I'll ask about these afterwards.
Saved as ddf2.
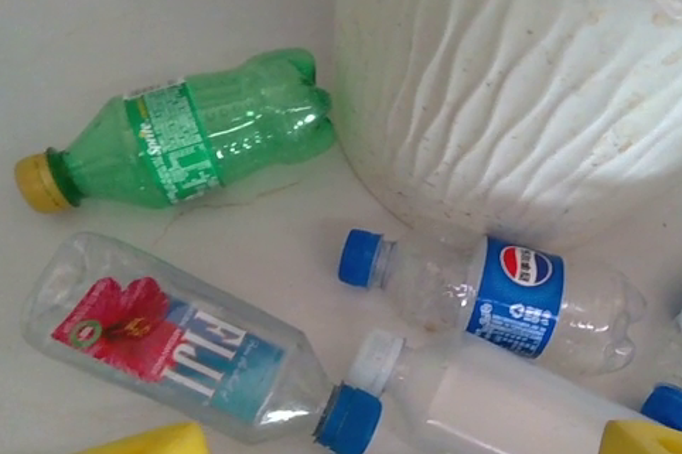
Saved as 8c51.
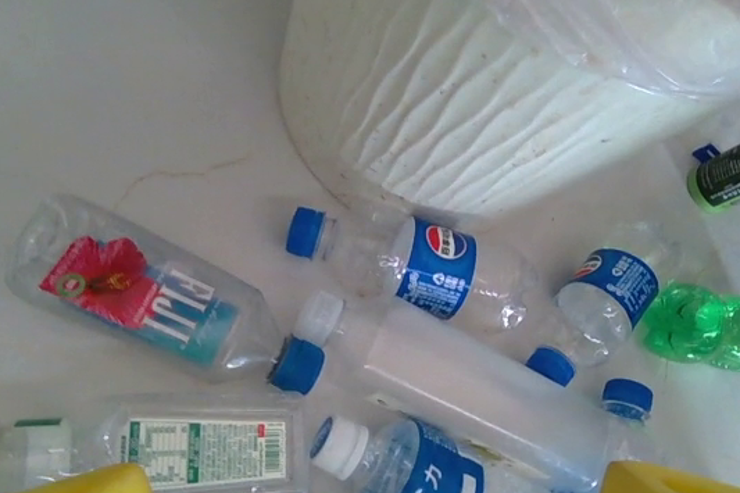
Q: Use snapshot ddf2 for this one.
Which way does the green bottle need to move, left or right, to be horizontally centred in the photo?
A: Right
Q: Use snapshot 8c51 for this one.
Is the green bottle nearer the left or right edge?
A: Right
